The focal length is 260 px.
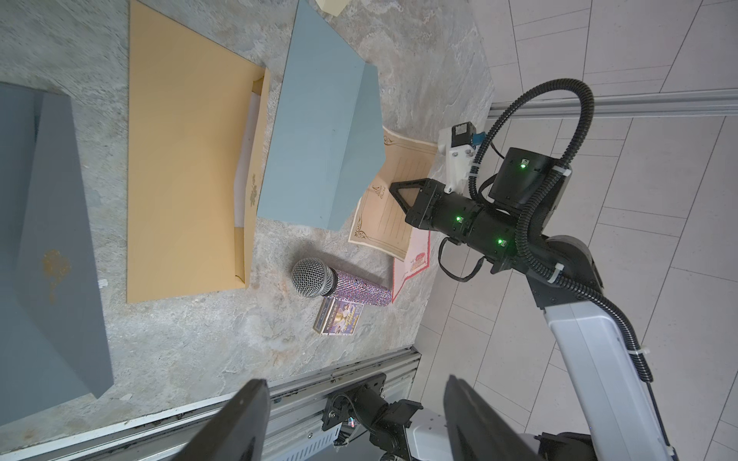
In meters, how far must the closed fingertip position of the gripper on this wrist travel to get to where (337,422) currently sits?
0.496

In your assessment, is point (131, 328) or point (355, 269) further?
point (355, 269)

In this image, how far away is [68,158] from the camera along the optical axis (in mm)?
177

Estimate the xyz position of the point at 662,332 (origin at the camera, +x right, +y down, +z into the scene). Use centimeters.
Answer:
(60.5, 16.5, 51.0)

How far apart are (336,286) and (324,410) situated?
272 mm

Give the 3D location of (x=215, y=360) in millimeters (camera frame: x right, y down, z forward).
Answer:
(-166, 128, 301)

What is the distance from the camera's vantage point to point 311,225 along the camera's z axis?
1.160 feet

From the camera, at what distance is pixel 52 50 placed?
6.36 inches

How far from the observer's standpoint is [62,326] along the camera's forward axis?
192mm

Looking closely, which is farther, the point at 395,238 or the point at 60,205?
the point at 395,238

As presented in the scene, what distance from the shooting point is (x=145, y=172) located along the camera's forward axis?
209 millimetres

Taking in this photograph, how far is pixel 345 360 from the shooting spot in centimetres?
50.3

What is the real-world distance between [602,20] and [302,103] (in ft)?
1.813

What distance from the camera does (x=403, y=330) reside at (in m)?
0.669

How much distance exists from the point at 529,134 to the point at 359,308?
0.647 m

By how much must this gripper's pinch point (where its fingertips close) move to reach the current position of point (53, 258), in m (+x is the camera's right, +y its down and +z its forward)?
(-0.214, -0.041, 0.085)

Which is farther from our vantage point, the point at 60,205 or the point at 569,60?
the point at 569,60

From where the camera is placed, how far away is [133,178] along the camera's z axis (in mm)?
205

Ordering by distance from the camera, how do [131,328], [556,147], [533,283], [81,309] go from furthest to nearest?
[556,147], [533,283], [131,328], [81,309]

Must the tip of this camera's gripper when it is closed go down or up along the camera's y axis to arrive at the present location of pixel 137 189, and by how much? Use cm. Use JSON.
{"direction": "up", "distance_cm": 9.1}

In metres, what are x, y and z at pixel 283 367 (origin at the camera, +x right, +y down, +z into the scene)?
(-0.111, 0.175, 0.385)

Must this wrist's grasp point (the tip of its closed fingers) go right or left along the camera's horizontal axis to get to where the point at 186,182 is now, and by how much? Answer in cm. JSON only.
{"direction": "left", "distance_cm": 15.4}

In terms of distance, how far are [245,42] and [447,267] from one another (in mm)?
709

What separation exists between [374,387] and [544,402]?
40.7 cm

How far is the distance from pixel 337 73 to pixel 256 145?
0.475 feet

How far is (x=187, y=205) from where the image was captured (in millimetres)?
237

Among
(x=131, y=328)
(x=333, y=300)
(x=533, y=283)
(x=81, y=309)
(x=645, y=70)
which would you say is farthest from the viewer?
(x=645, y=70)
